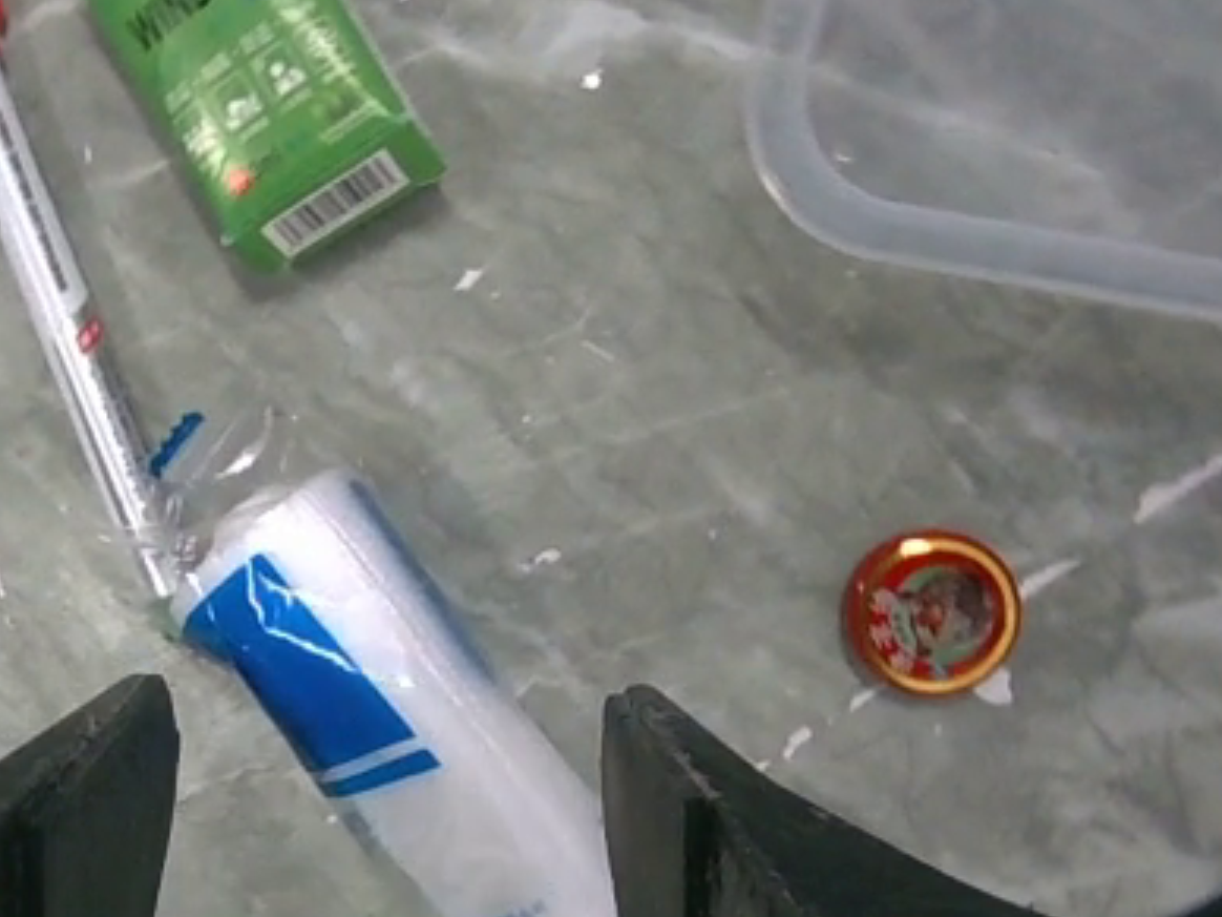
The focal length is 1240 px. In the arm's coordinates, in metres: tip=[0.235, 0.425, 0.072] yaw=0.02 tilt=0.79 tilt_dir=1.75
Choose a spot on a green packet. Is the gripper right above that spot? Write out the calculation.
Green packet: pixel (218, 11)
Where the gripper would land: (452, 641)
Offset right in the image ≈ -0.034 m
Offset up in the image ≈ 0.092 m
Image right, in the arm's axes = (cos(yaw), sin(yaw)) = (cos(0.02), sin(0.02)) = (1.000, 0.020)
Image up, in the arm's axes = (-sin(yaw), cos(yaw)) = (-0.020, 1.000)
Move = offset right * image right + offset up * image up = -0.034 * (1.000, 0.020) + 0.092 * (-0.020, 1.000) = (-0.036, 0.091) m
New position = tip + move = (0.235, 0.425) + (-0.036, 0.091) = (0.199, 0.516) m
Distance to move = sqrt((-0.036)^2 + 0.091^2) = 0.098 m
Lined up (within 0.02 m)? 0.098 >= 0.02, so no
